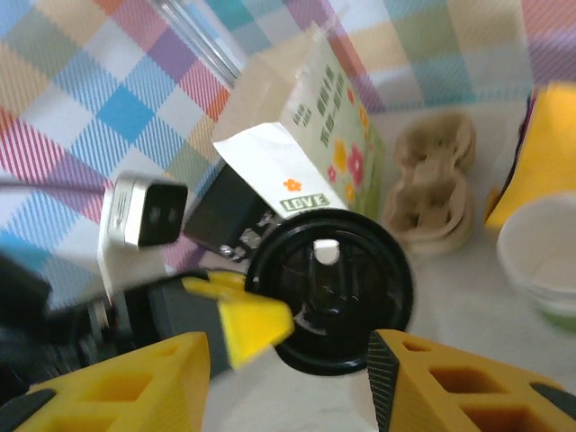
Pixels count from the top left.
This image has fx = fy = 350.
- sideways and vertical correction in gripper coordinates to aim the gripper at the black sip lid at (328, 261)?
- Go 2.3 centimetres to the right and 3.7 centimetres down.
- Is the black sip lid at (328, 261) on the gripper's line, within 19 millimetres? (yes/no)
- No
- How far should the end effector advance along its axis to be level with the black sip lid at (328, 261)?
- Estimated 9.9 centimetres.
